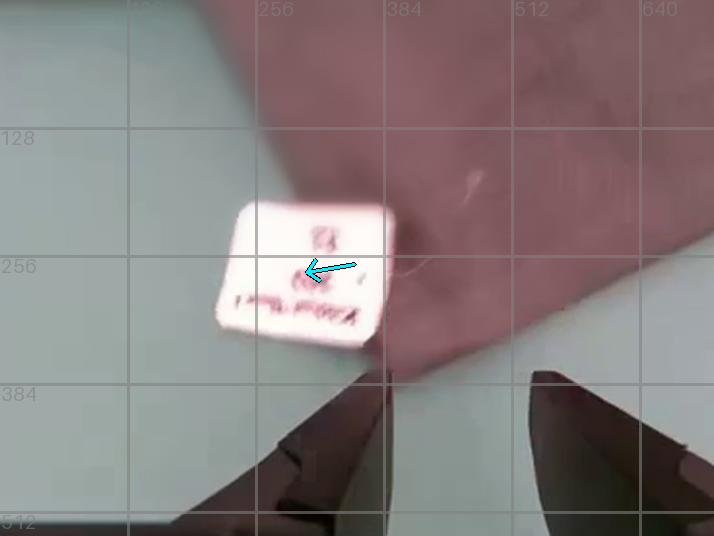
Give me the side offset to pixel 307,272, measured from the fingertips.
Left 3.6 cm
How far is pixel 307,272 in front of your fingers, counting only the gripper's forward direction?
7.3 cm
